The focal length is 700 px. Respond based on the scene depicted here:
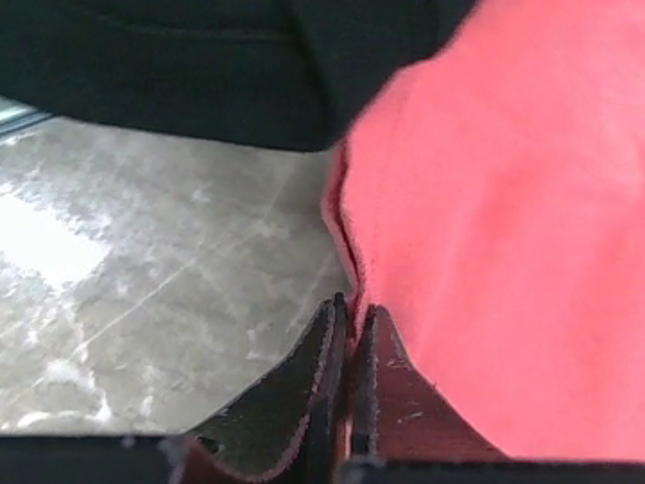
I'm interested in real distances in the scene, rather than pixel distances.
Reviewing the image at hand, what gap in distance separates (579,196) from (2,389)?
18.3 centimetres

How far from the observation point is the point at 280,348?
0.699ft

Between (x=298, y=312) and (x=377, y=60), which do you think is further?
(x=298, y=312)

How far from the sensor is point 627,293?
23.1 cm

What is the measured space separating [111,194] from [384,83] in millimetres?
106

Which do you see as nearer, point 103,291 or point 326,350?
point 326,350

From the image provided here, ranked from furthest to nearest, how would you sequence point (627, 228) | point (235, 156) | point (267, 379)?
point (627, 228), point (235, 156), point (267, 379)

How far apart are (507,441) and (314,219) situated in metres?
0.10

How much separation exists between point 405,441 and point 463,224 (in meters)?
0.15

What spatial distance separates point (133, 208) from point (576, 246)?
140 millimetres

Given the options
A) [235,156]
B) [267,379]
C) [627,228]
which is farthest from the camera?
[627,228]

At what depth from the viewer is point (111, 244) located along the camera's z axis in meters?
0.20

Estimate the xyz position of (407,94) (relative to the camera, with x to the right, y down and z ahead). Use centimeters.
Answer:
(2.6, -4.5, 21.0)

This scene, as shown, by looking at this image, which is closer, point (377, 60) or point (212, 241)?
point (377, 60)

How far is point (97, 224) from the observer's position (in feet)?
0.65

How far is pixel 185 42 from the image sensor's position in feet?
0.34

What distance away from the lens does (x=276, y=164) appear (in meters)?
0.20

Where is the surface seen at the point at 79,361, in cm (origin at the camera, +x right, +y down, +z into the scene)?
(-6.8, 3.3, 20.3)

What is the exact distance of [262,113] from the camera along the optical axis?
11.3cm

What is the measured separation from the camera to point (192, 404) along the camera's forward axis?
21.2 cm

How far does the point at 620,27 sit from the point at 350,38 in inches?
5.73

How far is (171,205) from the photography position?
0.654 feet

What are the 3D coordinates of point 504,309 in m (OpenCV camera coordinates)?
(0.060, 0.022, 0.226)
